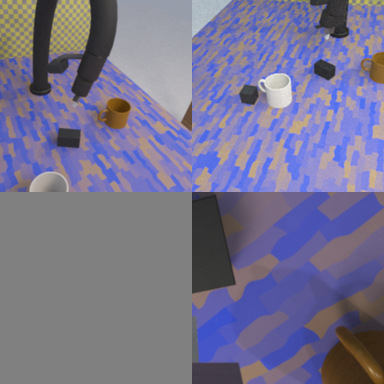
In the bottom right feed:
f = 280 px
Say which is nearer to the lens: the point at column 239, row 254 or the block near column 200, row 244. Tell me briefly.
The block near column 200, row 244 is closer.
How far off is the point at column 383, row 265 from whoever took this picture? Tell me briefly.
It's 29.3 centimetres away.
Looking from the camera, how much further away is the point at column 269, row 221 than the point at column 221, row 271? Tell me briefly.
It's 4.3 centimetres farther away.
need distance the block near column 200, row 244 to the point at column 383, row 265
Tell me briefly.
Best guess: 16.8 centimetres.
